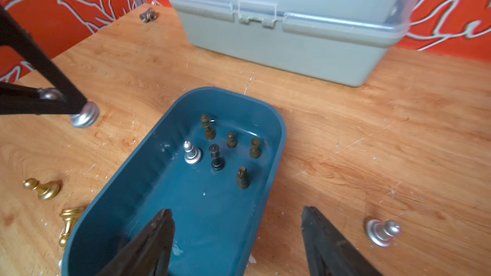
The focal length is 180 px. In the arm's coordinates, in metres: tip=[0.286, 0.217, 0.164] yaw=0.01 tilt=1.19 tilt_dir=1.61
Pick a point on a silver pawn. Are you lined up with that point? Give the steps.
Silver pawn: pixel (193, 153)
Going straight down, the gripper lands at: (248, 255)
Gap right in the picture ≈ -0.078 m
Gap up in the picture ≈ 0.113 m
Picture right, in the arm's axes = (cos(yaw), sin(yaw)) = (cos(0.01), sin(0.01)) = (1.000, 0.010)
Picture up, in the arm's axes = (-sin(yaw), cos(yaw)) = (-0.010, 1.000)
Move = gap right × picture right + gap up × picture up = -0.078 × (1.000, 0.010) + 0.113 × (-0.010, 1.000) = (-0.079, 0.112) m
New position = tip + move = (0.286, 0.217) + (-0.079, 0.112) = (0.207, 0.329) m
Length of the move = √((-0.079)² + 0.112²) = 0.137 m
Lined up (within 0.02 m)? 0.137 ≥ 0.02, so no
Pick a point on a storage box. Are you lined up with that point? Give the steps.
Storage box: pixel (312, 16)
Going straight down, the gripper lands at: (248, 255)
Gap right in the picture ≈ 0.113 m
Gap up in the picture ≈ 0.266 m
Picture right, in the arm's axes = (cos(yaw), sin(yaw)) = (cos(0.01), sin(0.01)) = (1.000, 0.010)
Picture up, in the arm's axes = (-sin(yaw), cos(yaw)) = (-0.010, 1.000)
Move = gap right × picture right + gap up × picture up = 0.113 × (1.000, 0.010) + 0.266 × (-0.010, 1.000) = (0.110, 0.267) m
New position = tip + move = (0.286, 0.217) + (0.110, 0.267) = (0.396, 0.484) m
Length of the move = √(0.110² + 0.267²) = 0.289 m
Lined up (within 0.02 m)? 0.289 ≥ 0.02, so no
